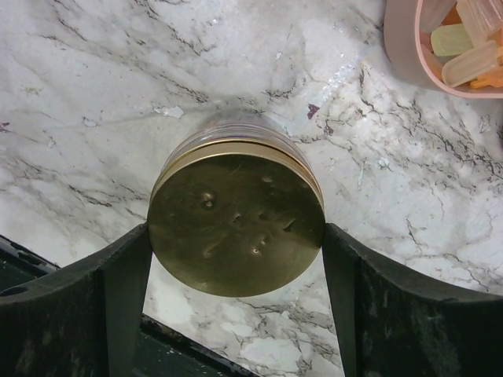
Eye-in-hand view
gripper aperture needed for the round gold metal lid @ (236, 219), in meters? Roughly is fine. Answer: 0.08 meters
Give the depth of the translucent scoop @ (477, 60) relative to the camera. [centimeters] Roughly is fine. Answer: 16 centimeters
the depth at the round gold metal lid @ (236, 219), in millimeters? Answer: 140 millimeters
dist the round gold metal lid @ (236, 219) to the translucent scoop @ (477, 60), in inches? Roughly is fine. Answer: 6 inches
